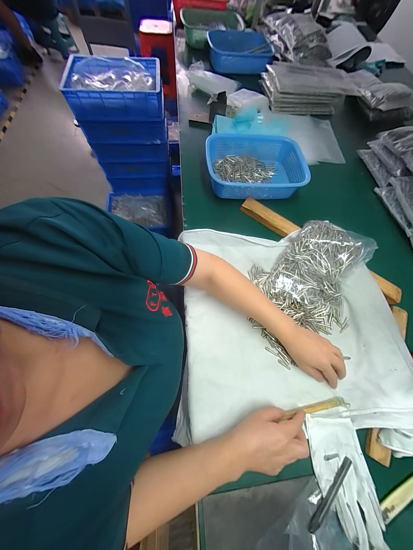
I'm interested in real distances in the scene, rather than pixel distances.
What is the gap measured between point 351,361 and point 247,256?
32.6 cm

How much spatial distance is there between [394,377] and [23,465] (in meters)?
0.538

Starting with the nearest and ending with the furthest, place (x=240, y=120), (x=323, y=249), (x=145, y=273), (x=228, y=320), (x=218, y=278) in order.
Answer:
(x=145, y=273), (x=218, y=278), (x=228, y=320), (x=323, y=249), (x=240, y=120)

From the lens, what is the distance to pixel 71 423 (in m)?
0.160

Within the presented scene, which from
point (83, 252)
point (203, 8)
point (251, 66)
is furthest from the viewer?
point (203, 8)

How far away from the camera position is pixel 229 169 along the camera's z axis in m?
0.570

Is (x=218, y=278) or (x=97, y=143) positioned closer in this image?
(x=218, y=278)

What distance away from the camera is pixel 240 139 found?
556 millimetres

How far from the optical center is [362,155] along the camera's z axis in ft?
2.141

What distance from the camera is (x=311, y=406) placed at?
1.159ft

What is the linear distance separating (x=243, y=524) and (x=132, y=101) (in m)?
1.330

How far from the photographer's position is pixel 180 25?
2.991 ft

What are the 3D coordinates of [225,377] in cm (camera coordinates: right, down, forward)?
(3.9, 20.4, 36.1)

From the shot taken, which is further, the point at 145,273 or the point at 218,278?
the point at 218,278

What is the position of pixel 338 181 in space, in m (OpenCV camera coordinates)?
(0.470, -0.335, 0.650)

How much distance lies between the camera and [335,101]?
705mm

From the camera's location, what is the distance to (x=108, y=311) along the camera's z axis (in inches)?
7.81

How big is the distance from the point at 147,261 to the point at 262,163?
55.2 cm

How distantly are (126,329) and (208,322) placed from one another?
0.207 metres

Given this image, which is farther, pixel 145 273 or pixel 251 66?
pixel 251 66

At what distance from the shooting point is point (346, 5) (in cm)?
118.6

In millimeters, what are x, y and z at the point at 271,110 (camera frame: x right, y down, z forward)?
(262, -663, 735)

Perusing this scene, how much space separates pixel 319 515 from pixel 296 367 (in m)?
0.213
